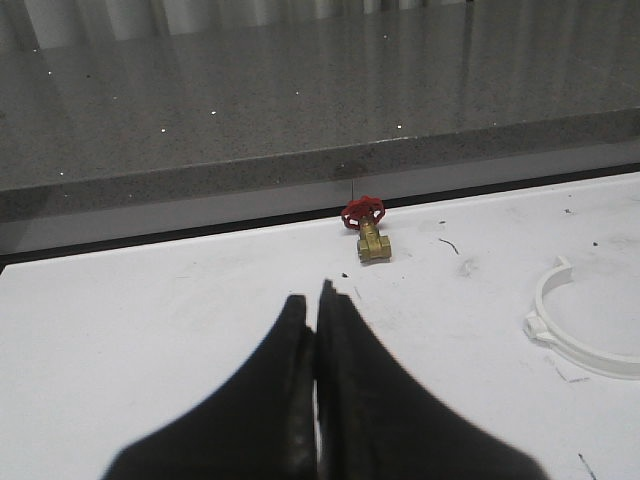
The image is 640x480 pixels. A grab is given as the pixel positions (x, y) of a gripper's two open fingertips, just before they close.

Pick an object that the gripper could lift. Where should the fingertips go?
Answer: [[342, 237], [397, 235]]

